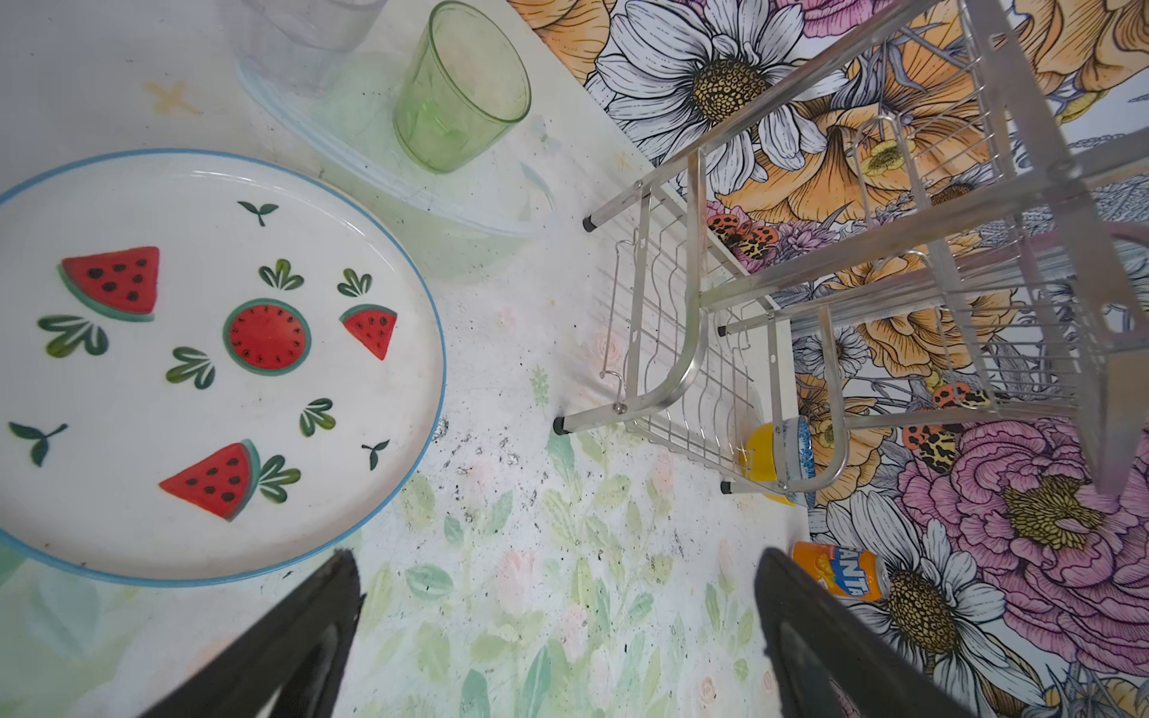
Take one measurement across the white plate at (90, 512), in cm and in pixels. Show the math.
Real size ≈ 20.5 cm
Opposite edges: (222, 154), (222, 580)
Apparent size = 580 − 154 = 426 px
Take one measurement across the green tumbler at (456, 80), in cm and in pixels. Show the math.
Real size ≈ 10.8 cm
Opposite edges: (396, 131), (507, 39)
Apparent size = √((507 − 396)² + (131 − 39)²) = 144 px
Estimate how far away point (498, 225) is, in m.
0.382
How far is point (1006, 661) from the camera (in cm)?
56.4
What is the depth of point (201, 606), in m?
0.201
